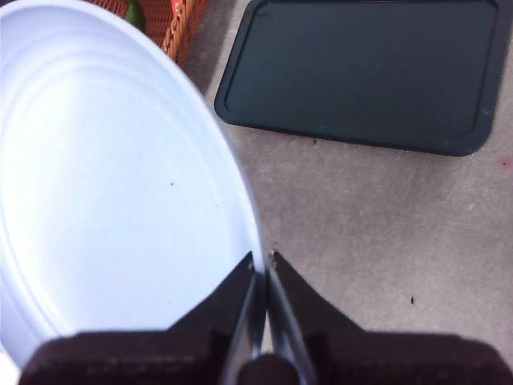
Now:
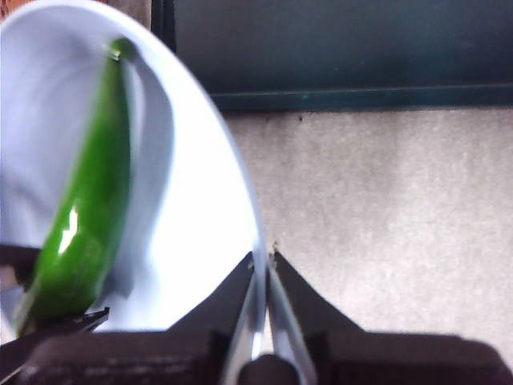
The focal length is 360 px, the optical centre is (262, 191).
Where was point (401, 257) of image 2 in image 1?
[365, 233]
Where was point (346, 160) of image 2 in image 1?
[339, 170]
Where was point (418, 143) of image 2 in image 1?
[384, 166]
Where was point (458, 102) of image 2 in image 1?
[410, 146]
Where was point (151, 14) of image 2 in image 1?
[225, 63]
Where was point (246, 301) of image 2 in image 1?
on the gripper
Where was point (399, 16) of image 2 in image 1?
[384, 96]
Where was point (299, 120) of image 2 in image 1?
[313, 142]
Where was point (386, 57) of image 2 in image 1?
[373, 115]
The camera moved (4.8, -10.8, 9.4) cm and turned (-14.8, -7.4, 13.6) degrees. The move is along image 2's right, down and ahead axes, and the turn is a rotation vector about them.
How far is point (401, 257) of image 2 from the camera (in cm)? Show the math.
Same point in image 1: (365, 233)
Lens distortion: small
Without the rotation = (365, 233) rotated by (14.8, 7.4, -13.6) degrees = (415, 107)
Shift in y = 107 − 257 = -150 px
Pixels from centre = 107 − 191 = -84 px
Depth = (focal length × move down − pixels from centre × move ahead) / shift = (360 × (-10.8) − (-84) × 9.4) / (-150) = (-3888 − (-789.6)) / (-150) = -3098.4 / (-150) = 20.7 cm
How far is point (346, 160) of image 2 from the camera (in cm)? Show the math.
Same point in image 1: (339, 170)
Lens distortion: small
Without the rotation = (339, 170) rotated by (14.8, 7.4, -13.6) degrees = (376, 46)
Shift in y = 46 − 160 = -114 px
Pixels from centre = 46 − 191 = -145 px
Depth = (focal length × move down − pixels from centre × move ahead) / shift = (360 × (-10.8) − (-145) × 9.4) / (-114) = (-3888 − (-1363)) / (-114) = -2525 / (-114) = 22.1 cm
